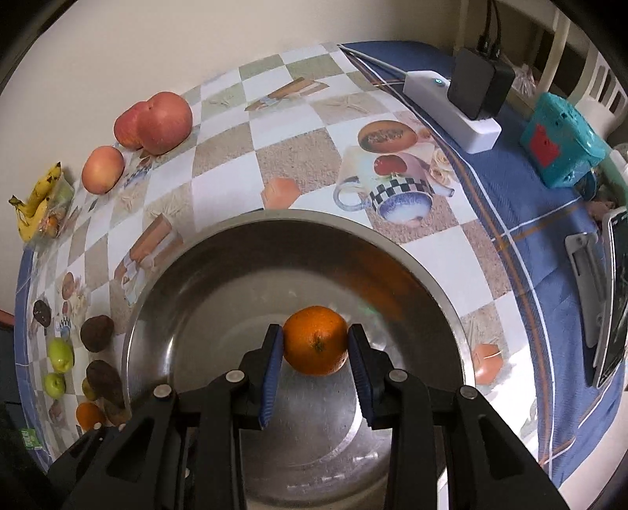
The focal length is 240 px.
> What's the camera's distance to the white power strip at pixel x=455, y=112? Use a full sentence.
The white power strip at pixel x=455, y=112 lies at roughly 16.1 cm from the camera.
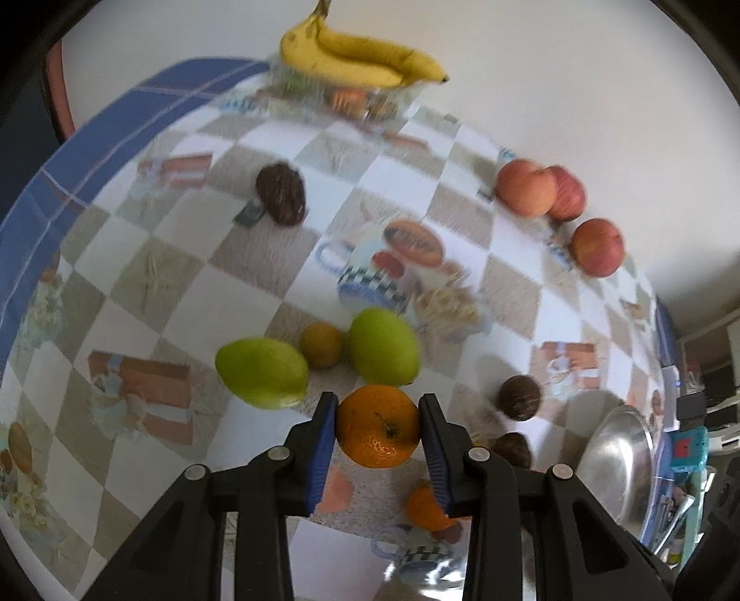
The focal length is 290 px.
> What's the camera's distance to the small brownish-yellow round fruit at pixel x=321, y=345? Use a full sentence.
The small brownish-yellow round fruit at pixel x=321, y=345 lies at roughly 16.2 cm from the camera.
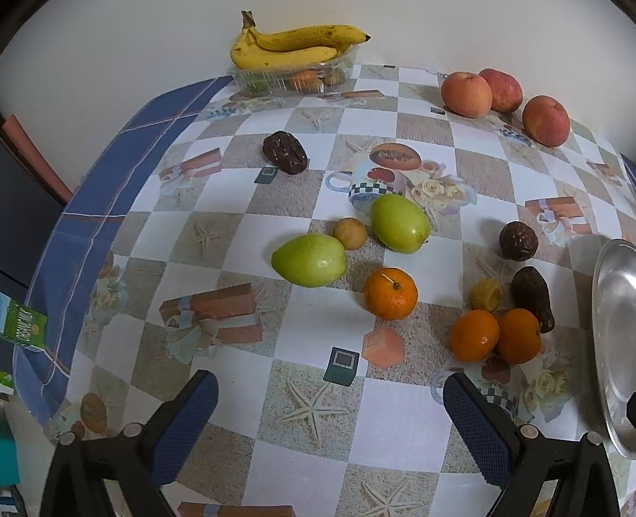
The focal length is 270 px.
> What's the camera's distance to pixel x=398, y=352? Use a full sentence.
Pixel x=398, y=352 lies at roughly 17.6 cm from the camera.
